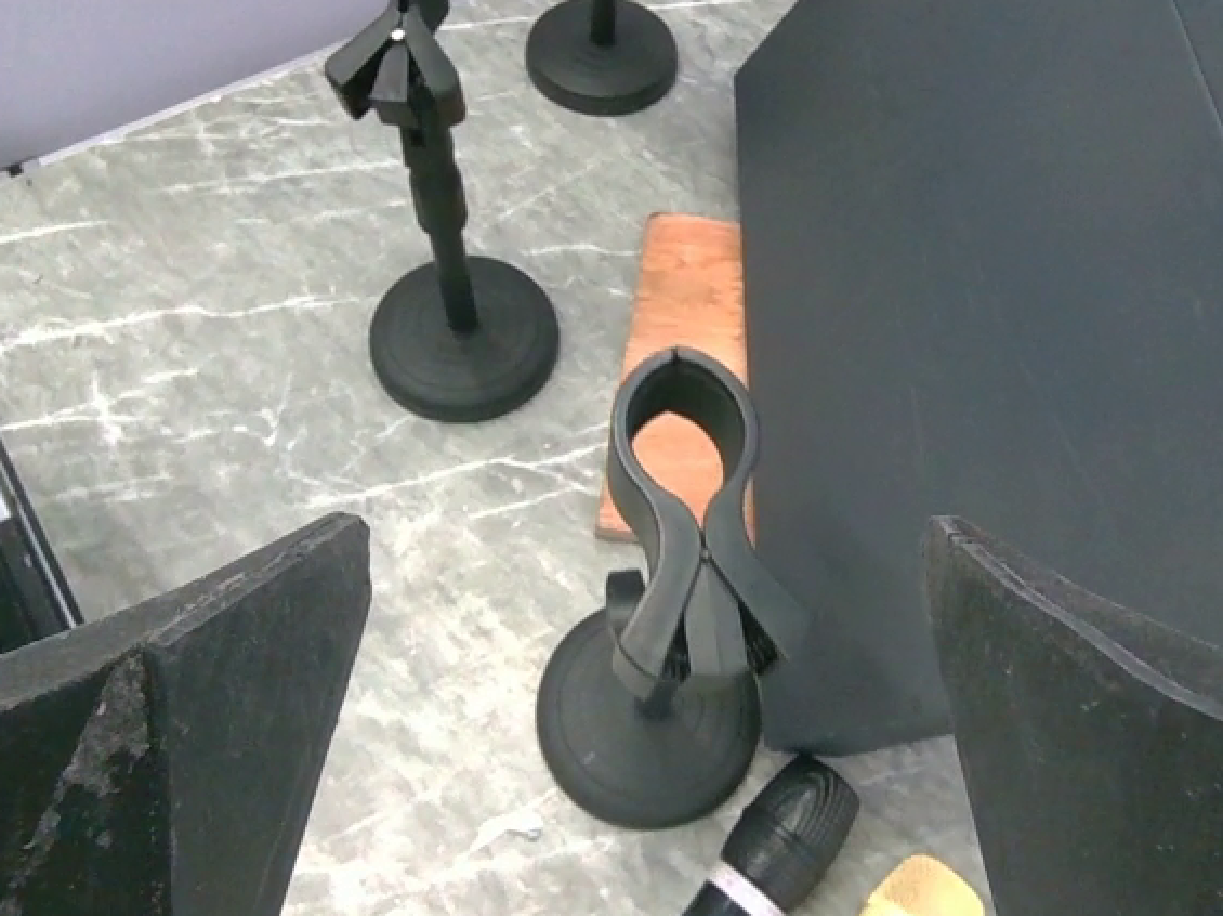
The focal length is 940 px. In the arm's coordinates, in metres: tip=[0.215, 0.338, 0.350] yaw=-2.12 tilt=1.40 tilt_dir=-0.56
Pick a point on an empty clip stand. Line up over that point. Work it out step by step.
Empty clip stand: at (685, 551)
Going straight down, the gripper lands at: (615, 811)
Gap right in the picture ≈ 0.015 m
Gap up in the picture ≈ 0.039 m
Picture right, in the arm's axes = (cos(yaw), sin(yaw)) = (cos(-2.12), sin(-2.12)) = (-0.522, -0.853)
Picture up, in the arm's axes = (-sin(yaw), cos(yaw)) = (0.853, -0.522)
Move = gap right × picture right + gap up × picture up = 0.015 × (-0.522, -0.853) + 0.039 × (0.853, -0.522) = (0.025, -0.033) m
New position = tip + move = (0.215, 0.338) + (0.025, -0.033) = (0.240, 0.305) m
Length of the move = √(0.025² + (-0.033)²) = 0.041 m
Lined up before moving (within 0.02 m)? 0.041 ≥ 0.02, so no
